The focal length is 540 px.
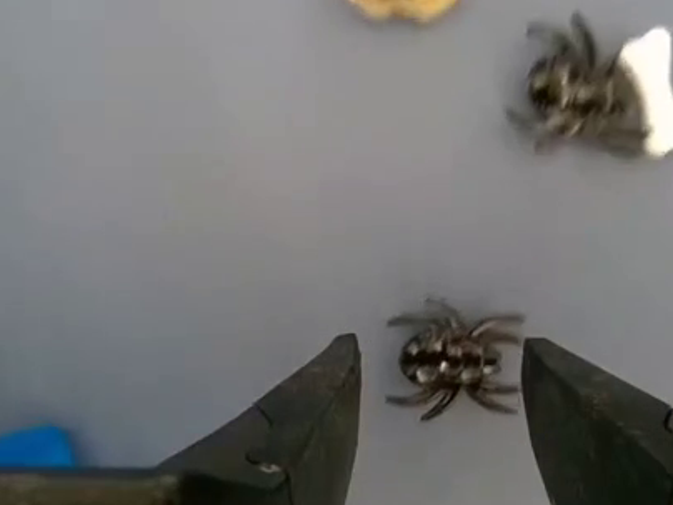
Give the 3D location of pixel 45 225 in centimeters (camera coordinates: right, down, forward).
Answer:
(-7.0, -0.6, 13.5)

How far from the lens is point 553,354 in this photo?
3.61 inches

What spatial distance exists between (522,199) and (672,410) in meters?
0.062

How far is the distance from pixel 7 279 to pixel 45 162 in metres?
0.030

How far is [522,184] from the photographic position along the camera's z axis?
0.121 m

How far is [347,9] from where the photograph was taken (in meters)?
0.123

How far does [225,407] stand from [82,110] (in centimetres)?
7.8

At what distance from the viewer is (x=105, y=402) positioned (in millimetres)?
136

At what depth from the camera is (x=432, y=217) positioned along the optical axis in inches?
4.87

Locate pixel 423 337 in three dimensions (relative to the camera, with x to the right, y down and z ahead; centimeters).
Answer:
(2.1, 2.0, 12.5)

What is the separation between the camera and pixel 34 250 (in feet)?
0.445

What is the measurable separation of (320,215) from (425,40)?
0.151ft

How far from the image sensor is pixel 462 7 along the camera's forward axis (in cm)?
12.0

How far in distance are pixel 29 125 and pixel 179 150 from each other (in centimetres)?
3.7

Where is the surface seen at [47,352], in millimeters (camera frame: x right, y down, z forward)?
(-71, 25, 137)

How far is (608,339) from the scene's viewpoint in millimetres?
120

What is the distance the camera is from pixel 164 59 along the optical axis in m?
0.129

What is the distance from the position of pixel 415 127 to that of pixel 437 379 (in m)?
0.058
